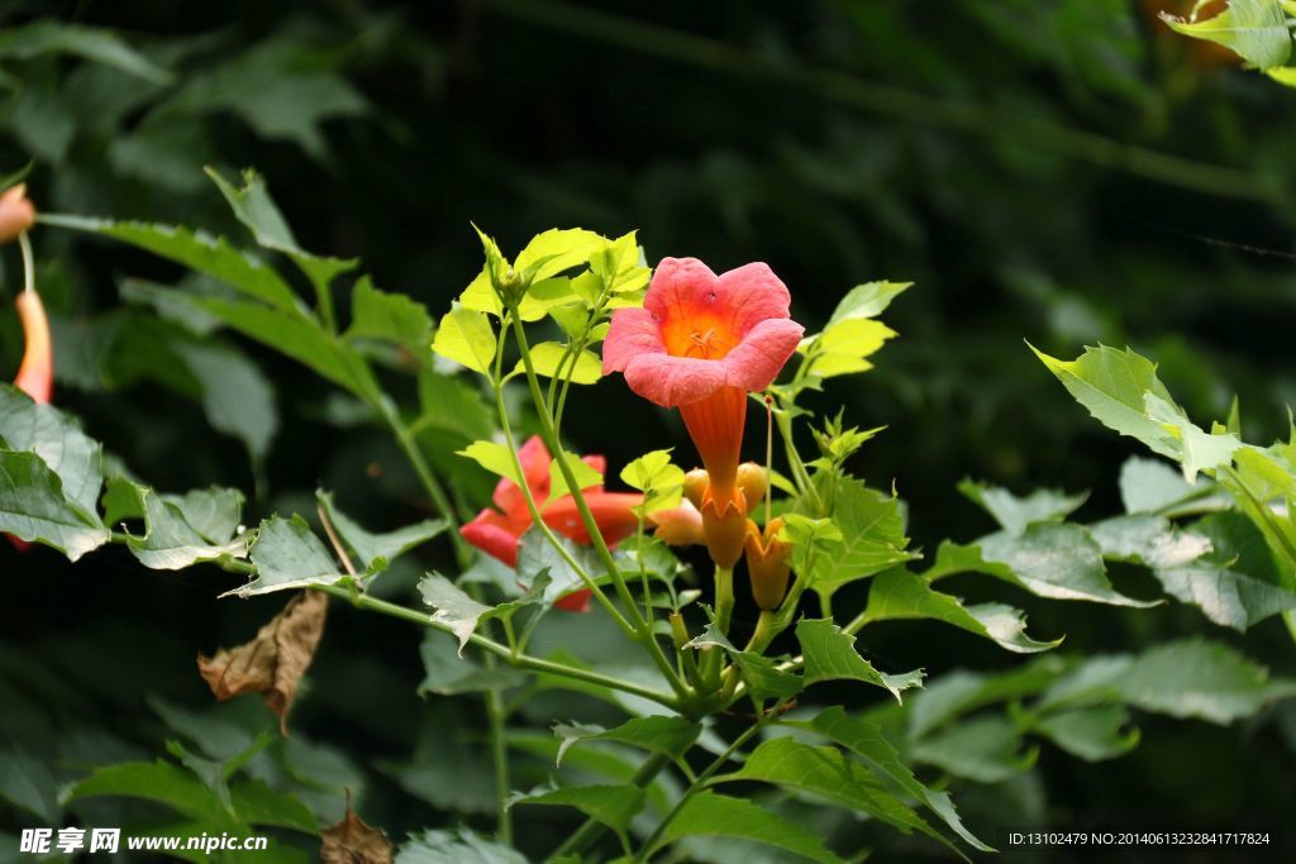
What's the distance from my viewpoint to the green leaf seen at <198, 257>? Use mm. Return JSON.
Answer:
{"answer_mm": 543}
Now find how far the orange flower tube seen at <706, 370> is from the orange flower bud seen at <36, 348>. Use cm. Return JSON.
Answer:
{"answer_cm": 22}
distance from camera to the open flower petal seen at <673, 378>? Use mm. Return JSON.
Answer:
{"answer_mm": 417}
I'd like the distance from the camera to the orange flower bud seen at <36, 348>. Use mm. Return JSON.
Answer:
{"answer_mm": 537}
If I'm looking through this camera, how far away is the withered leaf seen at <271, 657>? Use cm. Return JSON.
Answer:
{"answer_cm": 49}
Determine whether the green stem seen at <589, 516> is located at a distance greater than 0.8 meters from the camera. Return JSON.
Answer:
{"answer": false}
